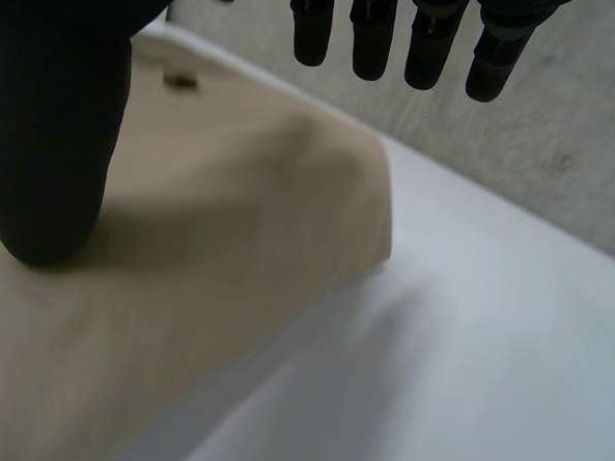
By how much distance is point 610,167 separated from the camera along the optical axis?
0.48m

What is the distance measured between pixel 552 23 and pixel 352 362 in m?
0.49

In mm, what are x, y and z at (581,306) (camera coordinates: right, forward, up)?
(226, 344, -63)

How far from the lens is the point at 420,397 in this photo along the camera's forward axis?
0.20 metres

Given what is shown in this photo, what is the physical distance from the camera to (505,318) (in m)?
0.28

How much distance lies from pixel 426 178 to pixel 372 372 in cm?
34.4

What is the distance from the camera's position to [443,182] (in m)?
0.51

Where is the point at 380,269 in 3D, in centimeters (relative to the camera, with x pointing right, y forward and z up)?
(4.9, 28.1, -2.7)

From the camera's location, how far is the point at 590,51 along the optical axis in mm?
461

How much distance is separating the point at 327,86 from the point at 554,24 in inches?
12.56

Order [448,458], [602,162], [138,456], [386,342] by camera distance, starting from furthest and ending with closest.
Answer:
[602,162], [386,342], [448,458], [138,456]

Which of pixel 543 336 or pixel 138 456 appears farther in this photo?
pixel 543 336

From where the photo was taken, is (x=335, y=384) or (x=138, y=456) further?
(x=335, y=384)

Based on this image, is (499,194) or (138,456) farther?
(499,194)

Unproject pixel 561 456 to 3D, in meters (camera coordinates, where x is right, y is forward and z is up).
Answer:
(0.120, 0.197, -0.107)

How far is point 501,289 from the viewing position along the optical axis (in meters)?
0.32

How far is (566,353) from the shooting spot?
0.27m

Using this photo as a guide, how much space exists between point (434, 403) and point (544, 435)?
0.196 ft

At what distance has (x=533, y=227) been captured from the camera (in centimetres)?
48.6

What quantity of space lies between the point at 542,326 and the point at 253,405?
22.7 centimetres

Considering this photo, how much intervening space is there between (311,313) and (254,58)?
0.64m

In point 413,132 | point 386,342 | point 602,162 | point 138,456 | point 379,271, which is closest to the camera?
point 138,456

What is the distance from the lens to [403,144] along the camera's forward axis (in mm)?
613
